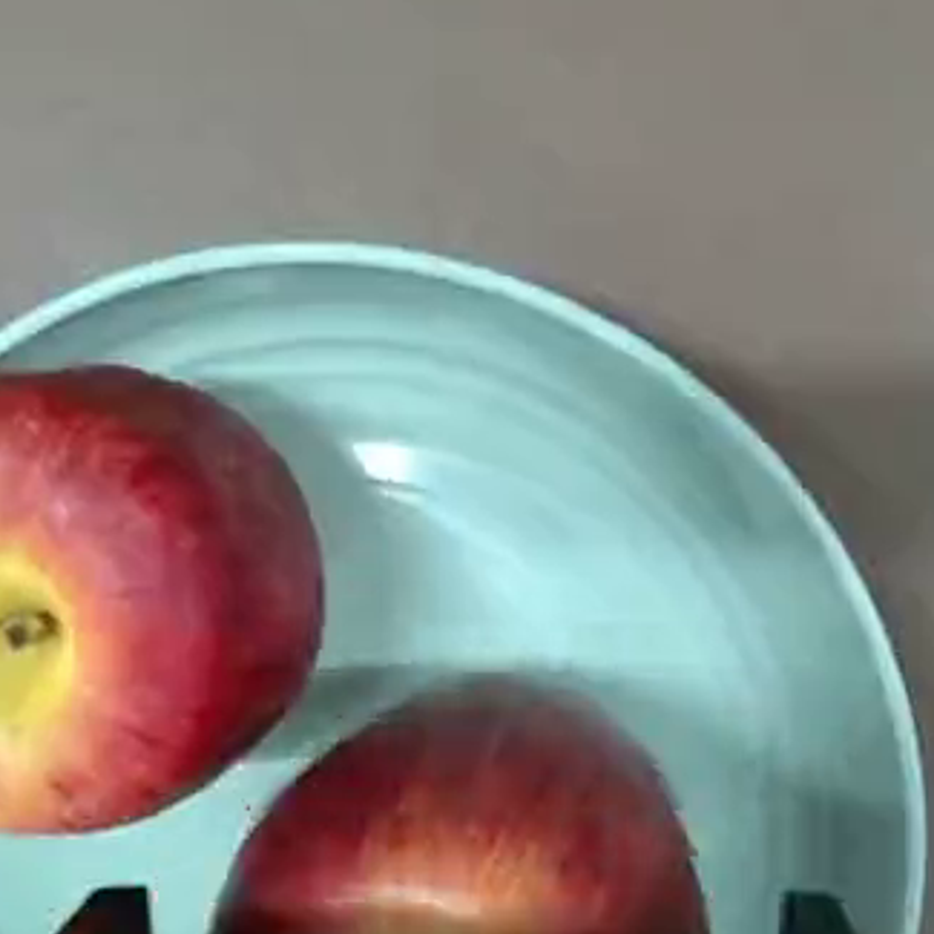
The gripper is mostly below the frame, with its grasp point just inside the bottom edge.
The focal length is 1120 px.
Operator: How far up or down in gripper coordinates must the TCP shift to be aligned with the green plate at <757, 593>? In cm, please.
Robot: 4.0 cm up.
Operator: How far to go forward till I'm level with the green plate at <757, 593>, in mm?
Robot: 34 mm.
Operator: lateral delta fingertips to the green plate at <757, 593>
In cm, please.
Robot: 4.5 cm to the right.
